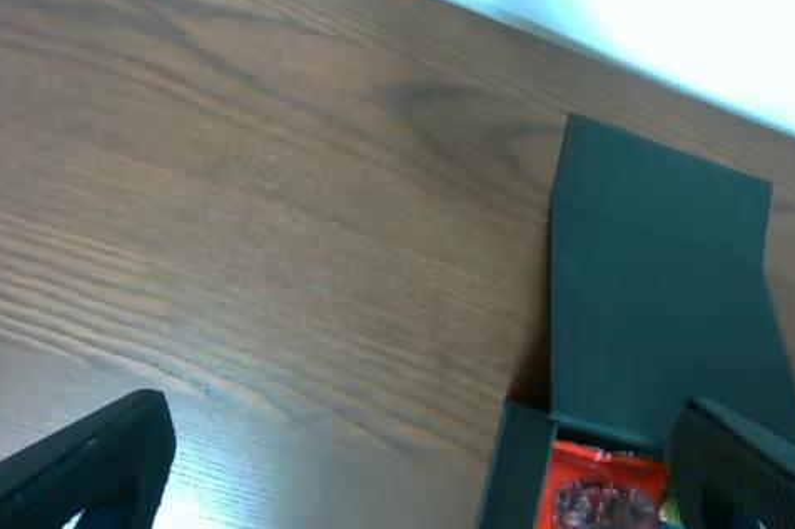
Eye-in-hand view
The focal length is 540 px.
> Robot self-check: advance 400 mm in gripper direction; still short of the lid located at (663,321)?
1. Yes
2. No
2
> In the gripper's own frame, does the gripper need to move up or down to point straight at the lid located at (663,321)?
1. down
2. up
1
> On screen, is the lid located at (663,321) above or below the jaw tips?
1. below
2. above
2
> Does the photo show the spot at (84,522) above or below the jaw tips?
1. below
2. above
1
